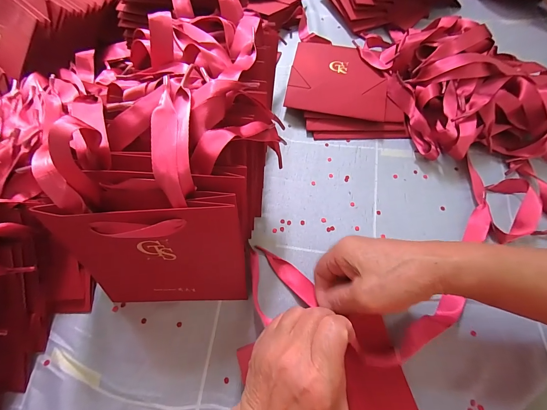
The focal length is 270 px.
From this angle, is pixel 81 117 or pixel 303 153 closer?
pixel 81 117

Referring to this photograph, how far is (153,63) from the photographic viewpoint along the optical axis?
24.8 centimetres

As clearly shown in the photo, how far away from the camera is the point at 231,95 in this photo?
0.755 ft

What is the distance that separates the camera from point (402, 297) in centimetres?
19.9

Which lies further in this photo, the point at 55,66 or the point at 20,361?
the point at 55,66

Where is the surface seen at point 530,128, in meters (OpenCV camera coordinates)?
(0.333, -0.099, 0.344)

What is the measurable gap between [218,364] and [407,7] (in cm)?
64.6

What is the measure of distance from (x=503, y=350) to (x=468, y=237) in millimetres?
114

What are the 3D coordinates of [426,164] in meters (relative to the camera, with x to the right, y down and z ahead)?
(0.206, -0.054, 0.358)

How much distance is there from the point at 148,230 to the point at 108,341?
6.26 inches

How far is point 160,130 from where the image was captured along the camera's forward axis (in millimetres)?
189

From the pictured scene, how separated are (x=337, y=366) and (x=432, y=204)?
0.809ft

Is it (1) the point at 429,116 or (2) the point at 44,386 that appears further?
(1) the point at 429,116

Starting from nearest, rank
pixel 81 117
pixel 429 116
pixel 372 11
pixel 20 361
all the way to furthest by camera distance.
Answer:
pixel 81 117, pixel 20 361, pixel 429 116, pixel 372 11

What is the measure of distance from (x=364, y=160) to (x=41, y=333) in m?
0.404

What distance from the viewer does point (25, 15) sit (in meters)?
0.326

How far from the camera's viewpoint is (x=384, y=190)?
13.38 inches

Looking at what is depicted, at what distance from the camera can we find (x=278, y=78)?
1.448ft

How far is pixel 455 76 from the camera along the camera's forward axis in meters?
0.357

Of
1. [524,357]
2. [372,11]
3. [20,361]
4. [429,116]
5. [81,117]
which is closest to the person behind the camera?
[81,117]

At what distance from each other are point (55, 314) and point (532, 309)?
41.5cm

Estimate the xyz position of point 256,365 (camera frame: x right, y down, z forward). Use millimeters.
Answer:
(-13, 120, 199)

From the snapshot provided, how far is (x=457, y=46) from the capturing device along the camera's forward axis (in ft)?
1.163
